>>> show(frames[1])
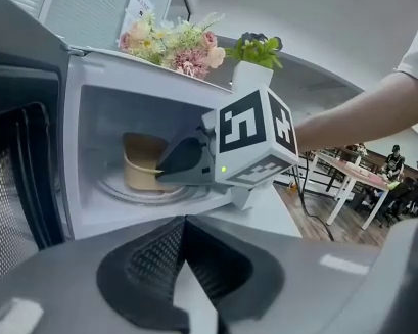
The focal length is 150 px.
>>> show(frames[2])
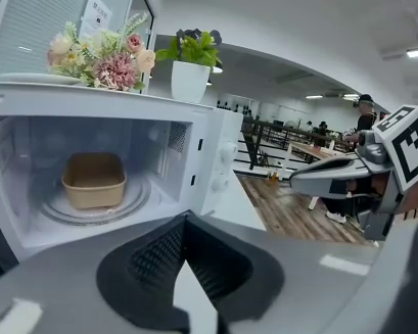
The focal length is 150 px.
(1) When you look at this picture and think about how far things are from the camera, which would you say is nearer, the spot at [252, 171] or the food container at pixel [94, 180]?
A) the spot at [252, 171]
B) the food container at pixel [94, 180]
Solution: B) the food container at pixel [94, 180]
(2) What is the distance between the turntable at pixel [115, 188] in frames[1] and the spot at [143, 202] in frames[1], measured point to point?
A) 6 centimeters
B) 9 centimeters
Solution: A) 6 centimeters
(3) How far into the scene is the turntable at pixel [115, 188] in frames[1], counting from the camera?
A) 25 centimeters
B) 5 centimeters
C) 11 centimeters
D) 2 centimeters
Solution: A) 25 centimeters
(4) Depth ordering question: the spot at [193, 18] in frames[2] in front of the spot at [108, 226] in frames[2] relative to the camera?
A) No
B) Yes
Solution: A) No
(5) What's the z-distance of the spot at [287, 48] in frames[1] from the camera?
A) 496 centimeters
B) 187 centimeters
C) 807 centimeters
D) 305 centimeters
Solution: B) 187 centimeters
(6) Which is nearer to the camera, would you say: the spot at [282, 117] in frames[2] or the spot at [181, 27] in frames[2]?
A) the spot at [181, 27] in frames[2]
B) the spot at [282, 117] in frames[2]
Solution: A) the spot at [181, 27] in frames[2]
